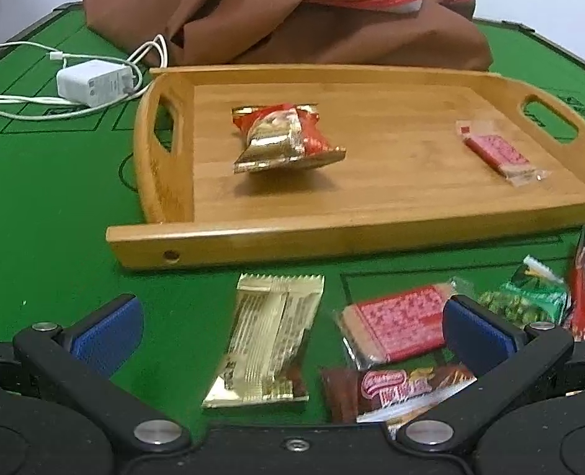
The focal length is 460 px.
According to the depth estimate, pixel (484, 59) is forty-six centimetres from the camera.
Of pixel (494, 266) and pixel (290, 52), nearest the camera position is pixel (494, 266).
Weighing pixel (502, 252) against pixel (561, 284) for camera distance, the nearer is pixel (561, 284).
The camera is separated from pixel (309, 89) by forty-two centimetres.
